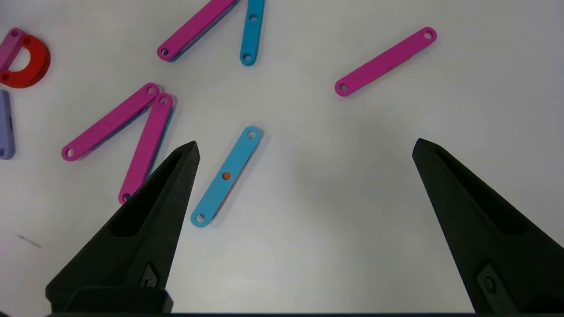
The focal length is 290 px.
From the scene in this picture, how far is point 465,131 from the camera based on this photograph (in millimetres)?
306

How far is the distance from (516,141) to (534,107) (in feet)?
0.14

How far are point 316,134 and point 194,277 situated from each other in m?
0.20

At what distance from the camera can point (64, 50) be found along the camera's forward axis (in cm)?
34.7

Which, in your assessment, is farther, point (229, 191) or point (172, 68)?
point (172, 68)

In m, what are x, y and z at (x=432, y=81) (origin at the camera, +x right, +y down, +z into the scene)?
(0.165, -0.090, 0.317)

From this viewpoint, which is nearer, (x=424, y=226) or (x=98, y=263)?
(x=98, y=263)

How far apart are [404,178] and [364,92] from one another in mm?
103

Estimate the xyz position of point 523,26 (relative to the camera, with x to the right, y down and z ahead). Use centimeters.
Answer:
(27.1, -15.5, 32.3)

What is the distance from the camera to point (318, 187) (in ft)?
1.00

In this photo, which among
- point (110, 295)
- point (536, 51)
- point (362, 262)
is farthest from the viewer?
point (536, 51)

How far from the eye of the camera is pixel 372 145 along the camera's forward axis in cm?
30.9

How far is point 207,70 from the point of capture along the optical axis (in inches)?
13.13

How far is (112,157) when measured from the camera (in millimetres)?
323

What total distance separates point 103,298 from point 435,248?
30.2 centimetres

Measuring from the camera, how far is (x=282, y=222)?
0.30 m

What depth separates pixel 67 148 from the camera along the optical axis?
31.4cm

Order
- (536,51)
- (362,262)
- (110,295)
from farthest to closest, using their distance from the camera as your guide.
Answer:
(536,51)
(362,262)
(110,295)

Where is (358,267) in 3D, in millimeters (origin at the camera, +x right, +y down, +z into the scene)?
(75, 105, 288)

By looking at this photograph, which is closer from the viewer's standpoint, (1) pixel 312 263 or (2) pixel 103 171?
(1) pixel 312 263

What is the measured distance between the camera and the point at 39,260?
308 mm

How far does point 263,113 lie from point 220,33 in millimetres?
114

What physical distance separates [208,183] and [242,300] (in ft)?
0.41
